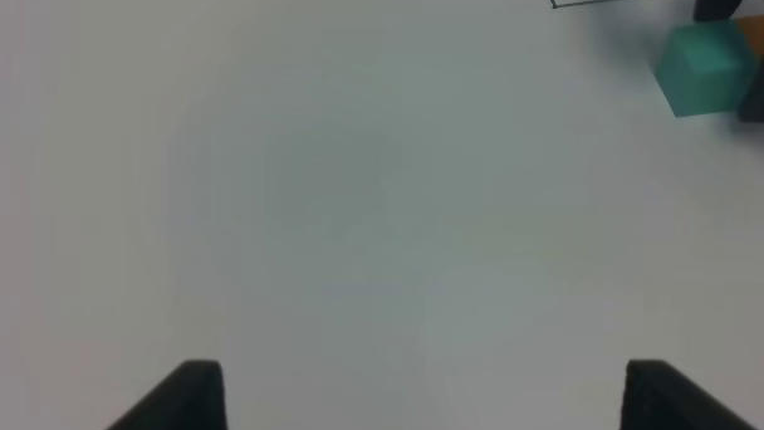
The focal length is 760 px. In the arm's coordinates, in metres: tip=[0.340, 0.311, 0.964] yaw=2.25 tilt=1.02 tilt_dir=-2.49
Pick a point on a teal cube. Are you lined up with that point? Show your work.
Teal cube: pixel (708, 66)
Going straight down, the gripper lands: below the image
Offset right in the image ≈ 0.187 m
Offset up in the image ≈ 0.281 m
Image right, in the arm's axes = (cos(yaw), sin(yaw)) = (cos(2.25), sin(2.25)) = (-0.628, 0.778)
Image up, in the arm's axes = (-sin(yaw), cos(yaw)) = (-0.778, -0.628)
Move = offset right × image right + offset up × image up = 0.187 × (-0.628, 0.778) + 0.281 × (-0.778, -0.628) = (-0.336, -0.031) m
Goal = tip + move = (0.340, 0.311) + (-0.336, -0.031) = (0.004, 0.280) m
Distance to move = √((-0.336)² + (-0.031)²) = 0.337 m
Lined up (within 0.02 m)? 0.337 ≥ 0.02, so no
